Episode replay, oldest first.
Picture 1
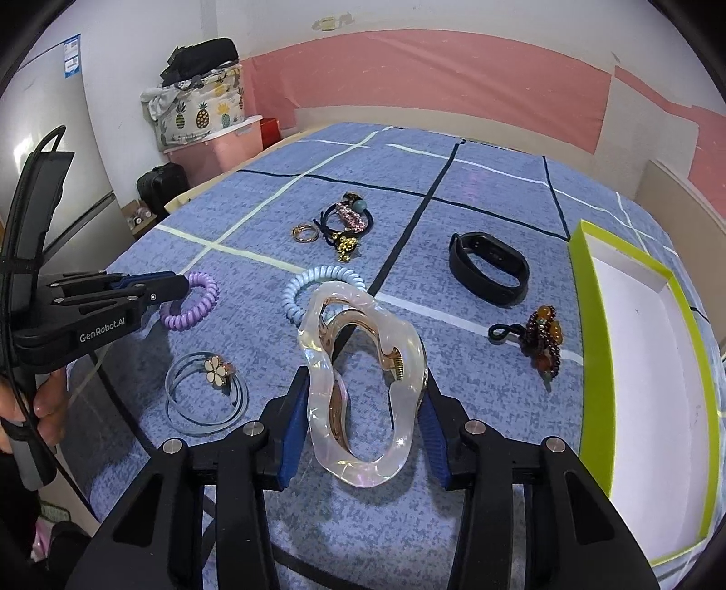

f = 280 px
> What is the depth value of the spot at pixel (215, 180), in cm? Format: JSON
{"answer_cm": 100.6}
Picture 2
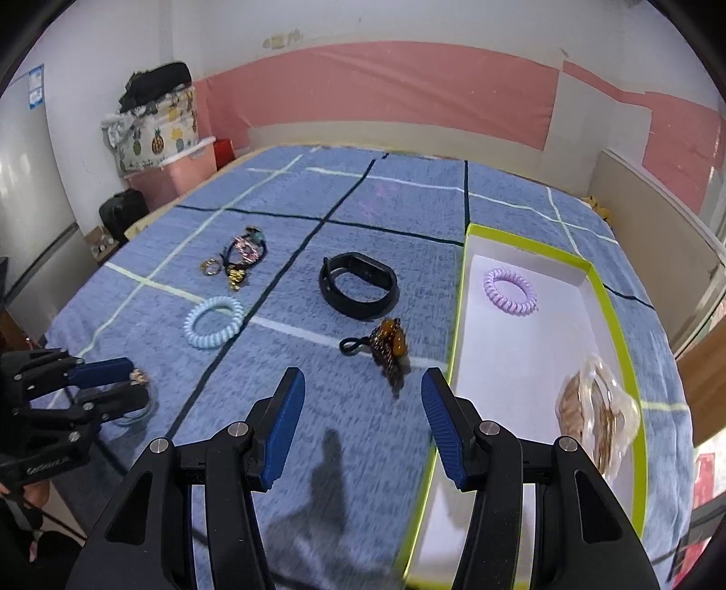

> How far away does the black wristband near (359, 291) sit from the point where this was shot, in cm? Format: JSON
{"answer_cm": 22.9}
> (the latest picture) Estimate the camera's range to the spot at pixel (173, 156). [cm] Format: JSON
{"answer_cm": 99.9}
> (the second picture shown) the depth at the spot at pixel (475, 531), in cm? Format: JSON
{"answer_cm": 4.2}
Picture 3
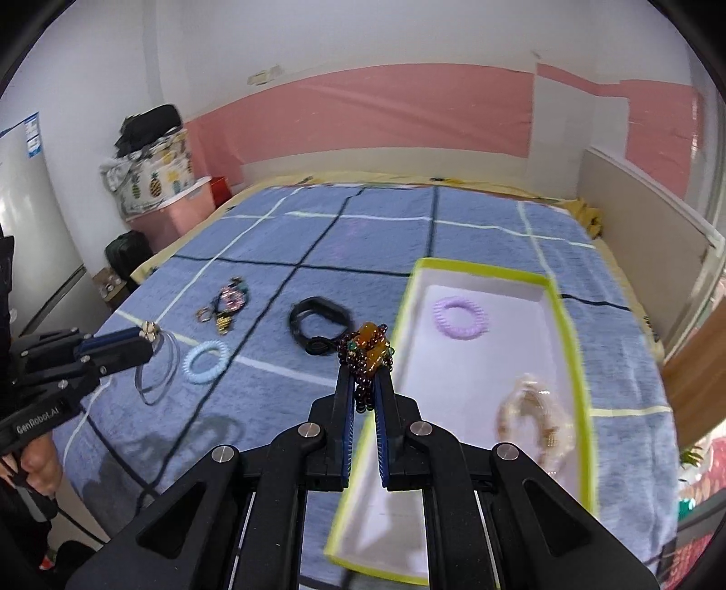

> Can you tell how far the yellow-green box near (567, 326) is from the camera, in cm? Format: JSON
{"answer_cm": 19.8}
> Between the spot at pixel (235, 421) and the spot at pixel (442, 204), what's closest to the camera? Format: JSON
{"answer": "spot at pixel (235, 421)"}
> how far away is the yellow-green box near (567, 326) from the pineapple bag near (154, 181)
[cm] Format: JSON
{"answer_cm": 160.1}
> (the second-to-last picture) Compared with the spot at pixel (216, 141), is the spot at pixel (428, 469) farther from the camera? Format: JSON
{"answer": false}
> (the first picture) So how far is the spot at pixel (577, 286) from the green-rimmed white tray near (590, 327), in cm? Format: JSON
{"answer_cm": 5.5}
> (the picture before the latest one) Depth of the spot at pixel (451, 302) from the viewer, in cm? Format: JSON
{"answer_cm": 22.0}
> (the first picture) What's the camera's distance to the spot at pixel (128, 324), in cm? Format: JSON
{"answer_cm": 11.2}
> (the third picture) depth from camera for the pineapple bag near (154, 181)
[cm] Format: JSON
{"answer_cm": 101.7}
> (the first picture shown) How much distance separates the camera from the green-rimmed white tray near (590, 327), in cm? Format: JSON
{"answer_cm": 13.7}
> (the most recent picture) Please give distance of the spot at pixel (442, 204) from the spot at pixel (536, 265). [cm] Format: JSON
{"answer_cm": 21.0}
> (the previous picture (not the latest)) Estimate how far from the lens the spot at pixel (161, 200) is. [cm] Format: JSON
{"answer_cm": 112.6}
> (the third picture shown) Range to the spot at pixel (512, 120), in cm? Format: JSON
{"answer_cm": 96.7}
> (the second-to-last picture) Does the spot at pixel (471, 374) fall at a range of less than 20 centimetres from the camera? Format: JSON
{"answer": true}
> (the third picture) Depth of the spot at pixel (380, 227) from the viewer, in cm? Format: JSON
{"answer_cm": 42.0}
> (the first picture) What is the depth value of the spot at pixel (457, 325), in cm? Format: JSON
{"answer_cm": 16.1}
